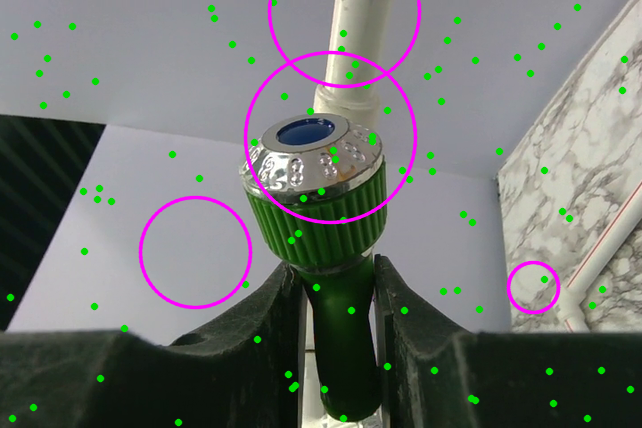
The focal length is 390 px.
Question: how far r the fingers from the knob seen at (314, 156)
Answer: 6.5 centimeters

